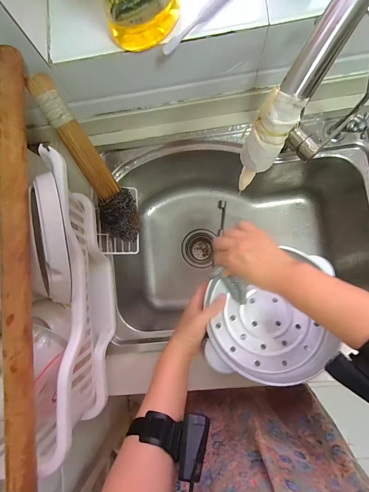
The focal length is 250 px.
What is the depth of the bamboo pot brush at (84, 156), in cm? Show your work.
Edge pixels: (43, 73), (132, 241)
Actual size across the view ≈ 34.7 cm
Size in the image = √((132 − 43)² + (241 − 73)²) = 190 px
Distance from the camera = focal length × actual size / size in the image = 250 × 34.7 / 190 = 45.7 cm
